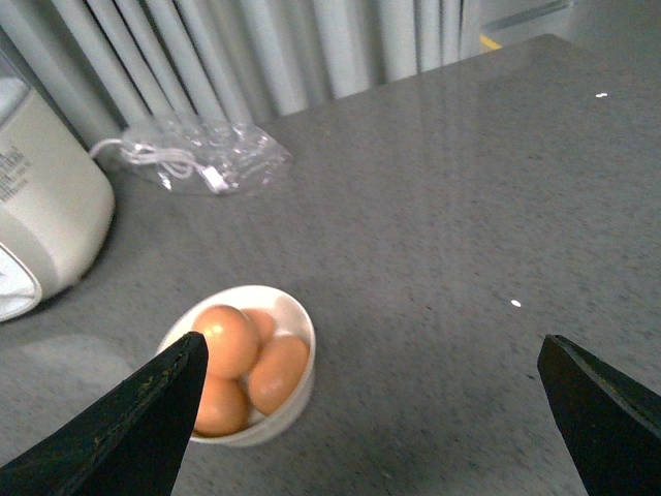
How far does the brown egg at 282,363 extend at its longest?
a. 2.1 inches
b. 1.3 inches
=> a
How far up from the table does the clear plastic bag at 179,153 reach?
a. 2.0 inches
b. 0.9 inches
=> a
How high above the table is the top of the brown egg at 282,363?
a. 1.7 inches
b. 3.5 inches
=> a
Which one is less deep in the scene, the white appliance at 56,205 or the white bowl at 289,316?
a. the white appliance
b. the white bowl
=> b
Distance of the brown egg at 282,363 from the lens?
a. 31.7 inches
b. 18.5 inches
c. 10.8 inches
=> c
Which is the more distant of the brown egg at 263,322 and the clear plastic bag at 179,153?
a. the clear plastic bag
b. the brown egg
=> a
